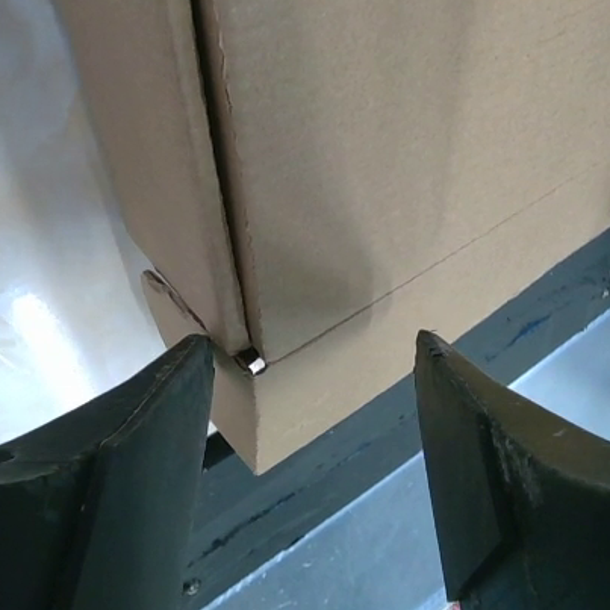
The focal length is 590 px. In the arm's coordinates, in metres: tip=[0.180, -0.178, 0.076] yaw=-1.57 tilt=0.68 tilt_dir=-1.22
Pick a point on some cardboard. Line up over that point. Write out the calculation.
Cardboard: pixel (444, 88)
Where the gripper would land: (312, 348)
Gap right in the image: about 0.033 m
Gap up in the image: about 0.060 m
Image right, in the arm's axes = (cos(yaw), sin(yaw)) = (cos(-1.57), sin(-1.57)) = (0.001, -1.000)
Image up, in the arm's axes = (-sin(yaw), cos(yaw)) = (1.000, 0.001)
Move = gap right * image right + gap up * image up = 0.033 * (0.001, -1.000) + 0.060 * (1.000, 0.001) = (0.060, -0.033) m
Goal = tip + move = (0.180, -0.178) + (0.060, -0.033) = (0.240, -0.211) m
Length of the move = sqrt(0.060^2 + (-0.033)^2) = 0.068 m
Lined up already (within 0.02 m)? 0.068 >= 0.02, so no
